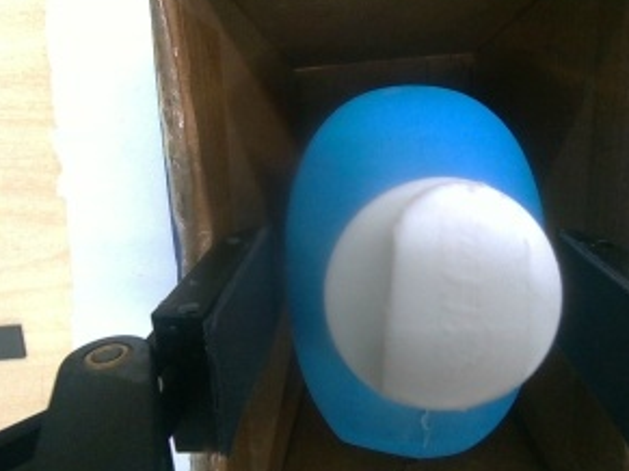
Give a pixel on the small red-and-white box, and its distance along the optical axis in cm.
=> I don't see a small red-and-white box.
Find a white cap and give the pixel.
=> 442,292
